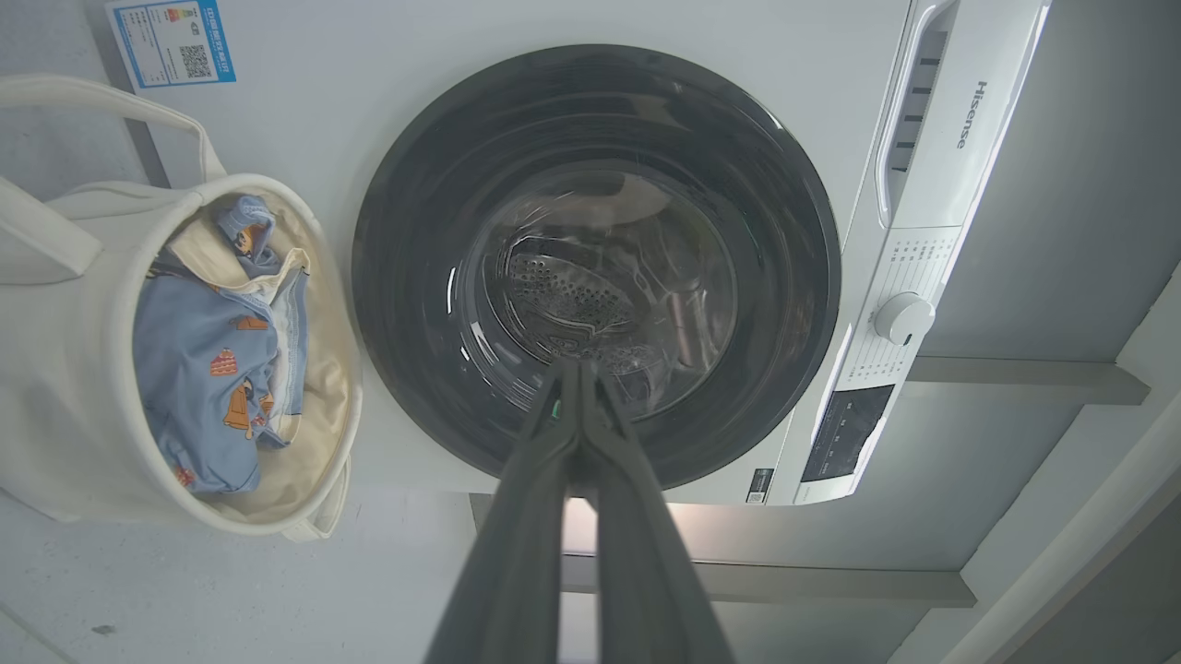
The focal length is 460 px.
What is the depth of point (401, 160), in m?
0.40
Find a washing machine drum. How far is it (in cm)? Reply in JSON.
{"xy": [596, 227], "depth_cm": 49.2}
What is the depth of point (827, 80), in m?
0.38
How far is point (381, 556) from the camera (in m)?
1.05
